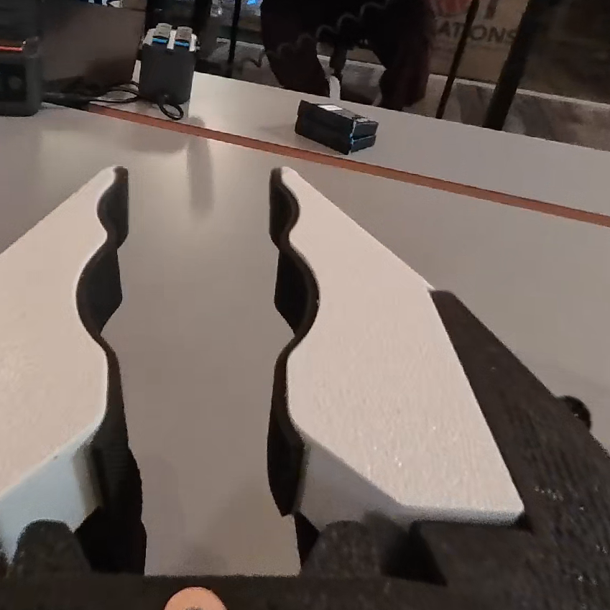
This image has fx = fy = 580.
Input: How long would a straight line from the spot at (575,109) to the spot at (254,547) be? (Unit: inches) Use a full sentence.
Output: The distance separating the spot at (575,109) and the spot at (254,547) is roughly 152.2 in.
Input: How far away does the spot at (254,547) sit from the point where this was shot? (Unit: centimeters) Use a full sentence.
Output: In camera coordinates, the spot at (254,547) has a depth of 18.8 cm.
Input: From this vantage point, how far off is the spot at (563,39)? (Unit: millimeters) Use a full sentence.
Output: The camera is separated from the spot at (563,39) by 3538 mm.
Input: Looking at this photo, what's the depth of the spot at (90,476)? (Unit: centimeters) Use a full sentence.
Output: Looking through the camera, the spot at (90,476) is about 7.1 cm away.
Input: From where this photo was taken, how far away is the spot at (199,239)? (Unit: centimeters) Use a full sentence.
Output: The z-distance from the camera to the spot at (199,239) is 32.0 cm.
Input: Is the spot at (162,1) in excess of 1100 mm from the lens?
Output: Yes.
